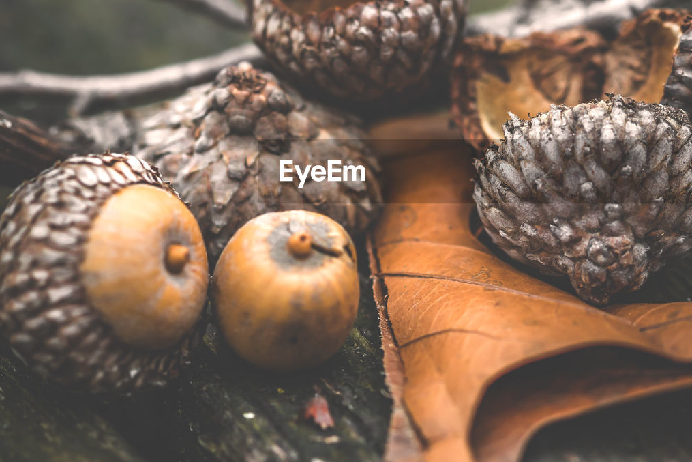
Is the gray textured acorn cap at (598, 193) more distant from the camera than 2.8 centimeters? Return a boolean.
True
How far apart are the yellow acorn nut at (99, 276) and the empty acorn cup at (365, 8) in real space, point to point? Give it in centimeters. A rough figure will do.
Somewhere around 3 centimeters.
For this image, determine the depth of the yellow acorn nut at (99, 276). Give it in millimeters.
Approximately 51 millimeters.
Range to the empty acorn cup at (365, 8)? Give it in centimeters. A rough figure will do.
The depth is 7 centimeters.
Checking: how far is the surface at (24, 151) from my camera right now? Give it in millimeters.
I'd say 68 millimeters.
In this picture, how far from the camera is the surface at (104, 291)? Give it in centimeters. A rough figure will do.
5 centimeters.
